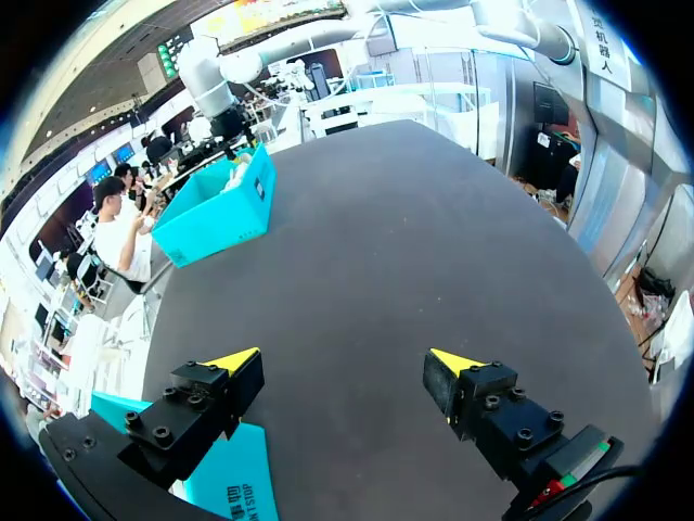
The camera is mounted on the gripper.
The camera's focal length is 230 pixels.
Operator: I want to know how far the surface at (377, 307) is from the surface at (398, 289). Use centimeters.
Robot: approx 4.4 cm
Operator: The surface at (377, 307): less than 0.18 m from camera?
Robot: No
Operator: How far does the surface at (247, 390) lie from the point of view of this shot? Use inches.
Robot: Somewhere near 3.5 in.
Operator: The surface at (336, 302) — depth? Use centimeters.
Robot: About 35.1 cm from the camera.
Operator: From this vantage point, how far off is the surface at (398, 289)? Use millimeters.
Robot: Its depth is about 341 mm.
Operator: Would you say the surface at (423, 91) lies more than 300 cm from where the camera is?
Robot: No
